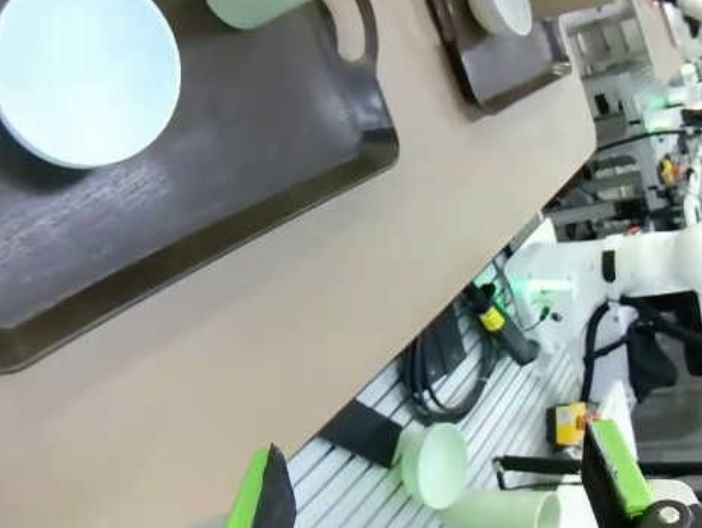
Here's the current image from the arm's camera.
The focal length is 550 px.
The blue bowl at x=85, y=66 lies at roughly 0.28 m from the camera.
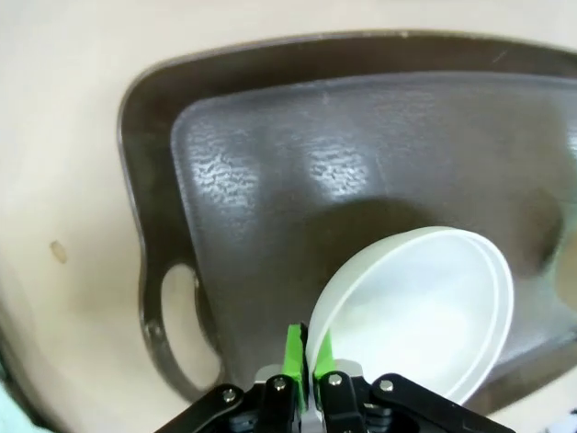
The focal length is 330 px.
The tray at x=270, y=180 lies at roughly 0.18 m from the camera.
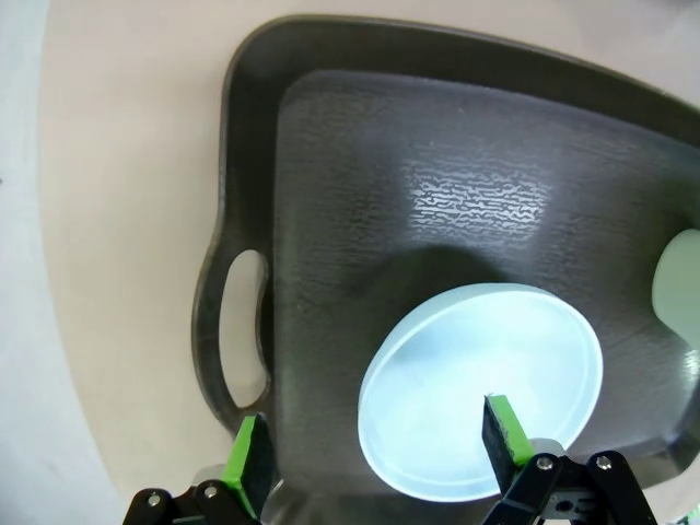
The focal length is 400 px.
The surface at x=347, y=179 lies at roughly 0.18 m from the camera.
